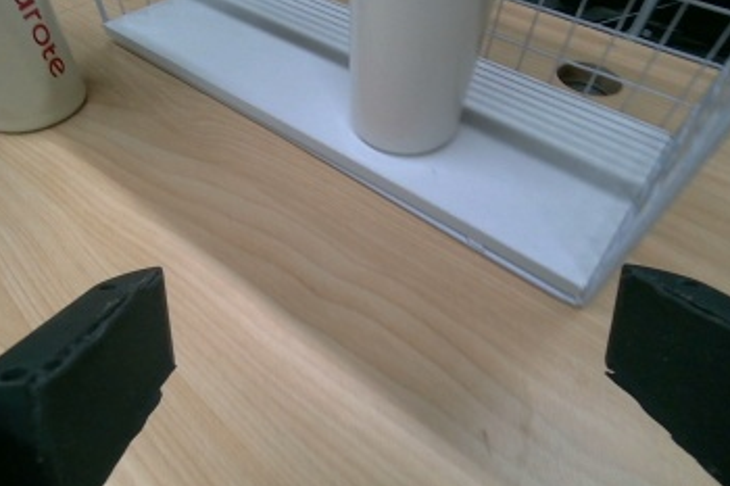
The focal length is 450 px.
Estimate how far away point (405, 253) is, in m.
0.24
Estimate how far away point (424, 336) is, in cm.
20.6
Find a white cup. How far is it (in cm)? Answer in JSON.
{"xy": [418, 32], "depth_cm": 20.1}
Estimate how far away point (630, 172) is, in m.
0.26
